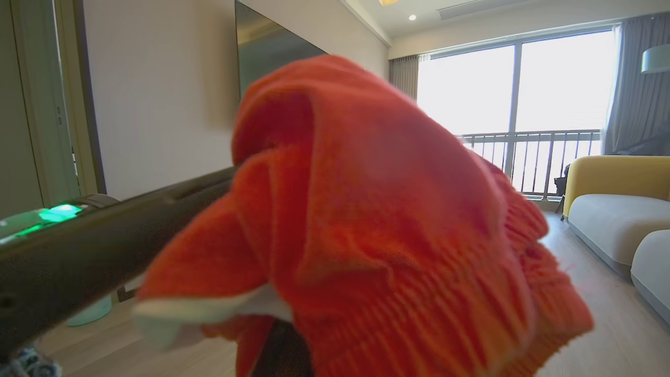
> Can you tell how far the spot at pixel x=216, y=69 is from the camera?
Looks like 1454 mm.
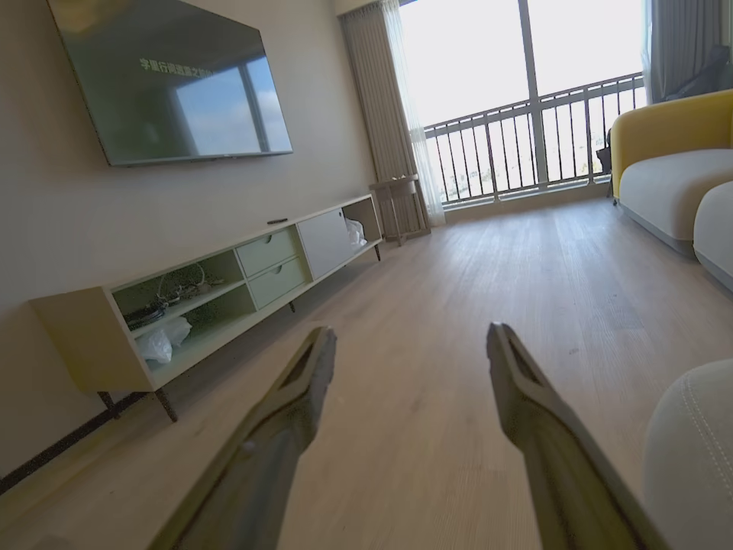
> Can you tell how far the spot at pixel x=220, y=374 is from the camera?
Looks like 1601 mm.
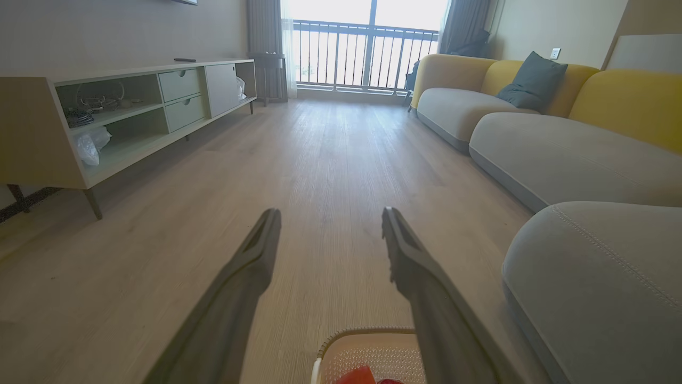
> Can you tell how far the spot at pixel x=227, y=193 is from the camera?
Looks like 1168 mm.
